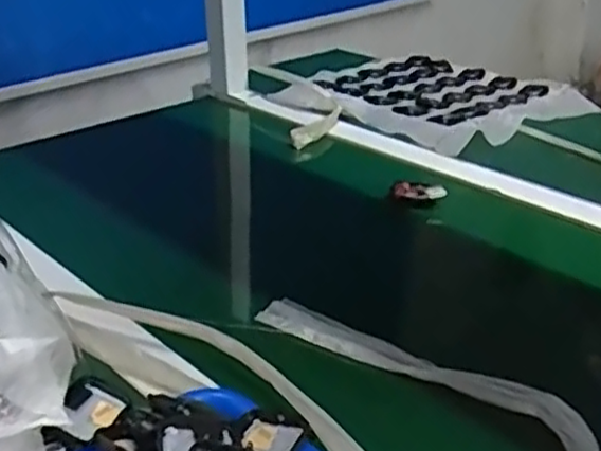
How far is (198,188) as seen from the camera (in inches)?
43.60

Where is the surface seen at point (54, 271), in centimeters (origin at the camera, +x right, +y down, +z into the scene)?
(-24.9, 4.7, 74.5)

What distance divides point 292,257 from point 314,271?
0.053 metres

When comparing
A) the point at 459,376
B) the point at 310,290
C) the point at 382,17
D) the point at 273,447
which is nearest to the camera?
the point at 273,447

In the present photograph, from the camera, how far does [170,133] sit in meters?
1.072

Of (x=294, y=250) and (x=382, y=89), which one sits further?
(x=294, y=250)

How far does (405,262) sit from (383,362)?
0.775 meters

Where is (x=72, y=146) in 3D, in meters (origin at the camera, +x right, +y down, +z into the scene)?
(-0.307, -0.106, 0.992)

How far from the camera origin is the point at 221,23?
93.6 centimetres

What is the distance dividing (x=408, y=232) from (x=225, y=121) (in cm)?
38.7

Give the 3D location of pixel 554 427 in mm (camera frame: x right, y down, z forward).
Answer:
(155, 123, 451)

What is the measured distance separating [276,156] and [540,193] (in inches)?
17.09

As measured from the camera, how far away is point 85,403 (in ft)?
1.385

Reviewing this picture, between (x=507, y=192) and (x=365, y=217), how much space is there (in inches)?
19.10

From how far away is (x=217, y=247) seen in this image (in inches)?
44.88

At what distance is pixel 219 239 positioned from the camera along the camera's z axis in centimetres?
113.4

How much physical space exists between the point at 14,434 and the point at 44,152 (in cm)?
63.7

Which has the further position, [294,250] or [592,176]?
[294,250]

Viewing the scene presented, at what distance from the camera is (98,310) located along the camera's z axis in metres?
0.527

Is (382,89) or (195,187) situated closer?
(382,89)

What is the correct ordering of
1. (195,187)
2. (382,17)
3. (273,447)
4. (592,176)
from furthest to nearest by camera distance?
1. (382,17)
2. (195,187)
3. (592,176)
4. (273,447)

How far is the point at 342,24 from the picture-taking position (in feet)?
6.153

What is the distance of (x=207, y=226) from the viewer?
1.132 m
